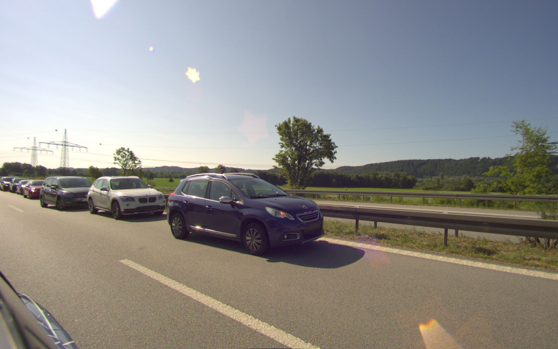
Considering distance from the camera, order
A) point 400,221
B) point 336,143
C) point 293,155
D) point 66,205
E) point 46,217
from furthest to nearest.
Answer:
point 293,155
point 336,143
point 66,205
point 46,217
point 400,221

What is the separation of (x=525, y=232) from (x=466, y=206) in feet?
44.2

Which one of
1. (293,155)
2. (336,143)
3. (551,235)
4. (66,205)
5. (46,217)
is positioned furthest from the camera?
(293,155)

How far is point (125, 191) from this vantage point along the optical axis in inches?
426

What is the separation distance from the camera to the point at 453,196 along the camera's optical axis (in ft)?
56.2

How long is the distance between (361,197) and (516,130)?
11.3 m

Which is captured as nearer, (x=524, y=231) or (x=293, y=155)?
(x=524, y=231)

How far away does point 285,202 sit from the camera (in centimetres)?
554

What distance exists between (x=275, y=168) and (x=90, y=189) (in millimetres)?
20324

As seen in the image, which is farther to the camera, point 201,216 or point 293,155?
point 293,155

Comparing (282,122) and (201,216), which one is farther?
(282,122)

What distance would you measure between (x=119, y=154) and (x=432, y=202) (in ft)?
204

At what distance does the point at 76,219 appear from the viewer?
1076cm

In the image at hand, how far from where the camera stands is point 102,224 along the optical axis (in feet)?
30.7

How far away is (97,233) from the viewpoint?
7918mm

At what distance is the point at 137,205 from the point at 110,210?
1.32 m

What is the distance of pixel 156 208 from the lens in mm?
10968

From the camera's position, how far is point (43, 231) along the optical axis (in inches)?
328

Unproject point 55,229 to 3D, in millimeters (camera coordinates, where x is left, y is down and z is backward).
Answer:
(6527, 1623, -8650)

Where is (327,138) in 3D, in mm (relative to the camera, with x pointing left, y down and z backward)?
(-5627, -3621, -31163)

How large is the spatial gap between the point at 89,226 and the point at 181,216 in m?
4.16

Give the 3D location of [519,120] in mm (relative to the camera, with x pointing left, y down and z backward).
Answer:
(-16138, -3376, -19103)

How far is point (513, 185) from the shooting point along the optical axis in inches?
769
